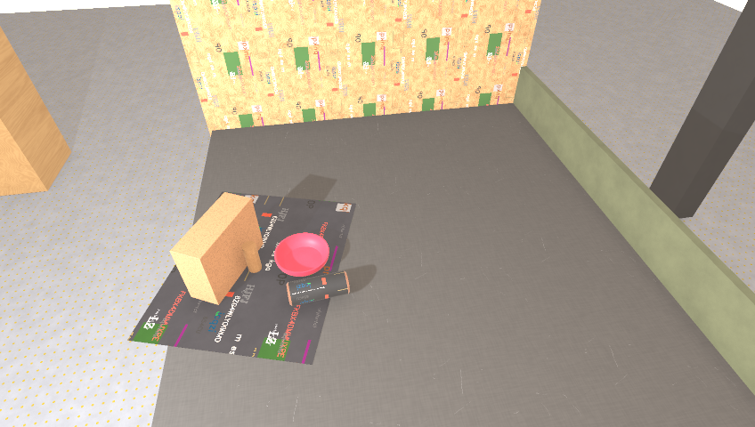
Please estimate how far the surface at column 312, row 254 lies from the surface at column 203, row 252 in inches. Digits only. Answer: 10.7
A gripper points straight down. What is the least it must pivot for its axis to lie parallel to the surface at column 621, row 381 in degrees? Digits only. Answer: 90
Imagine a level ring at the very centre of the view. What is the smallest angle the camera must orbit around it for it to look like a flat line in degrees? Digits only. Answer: 42
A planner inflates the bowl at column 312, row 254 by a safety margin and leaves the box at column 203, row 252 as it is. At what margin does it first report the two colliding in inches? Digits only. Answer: 2.4
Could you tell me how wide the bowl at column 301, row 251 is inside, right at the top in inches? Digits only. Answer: 4.9
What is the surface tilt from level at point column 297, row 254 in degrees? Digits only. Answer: 0
